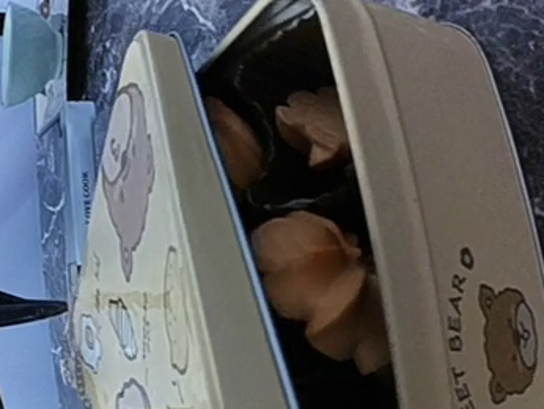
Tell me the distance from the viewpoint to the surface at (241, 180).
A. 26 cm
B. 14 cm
B
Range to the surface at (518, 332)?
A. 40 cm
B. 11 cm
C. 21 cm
B
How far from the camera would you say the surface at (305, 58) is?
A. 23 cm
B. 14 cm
B
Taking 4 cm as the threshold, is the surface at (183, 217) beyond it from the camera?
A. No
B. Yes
B
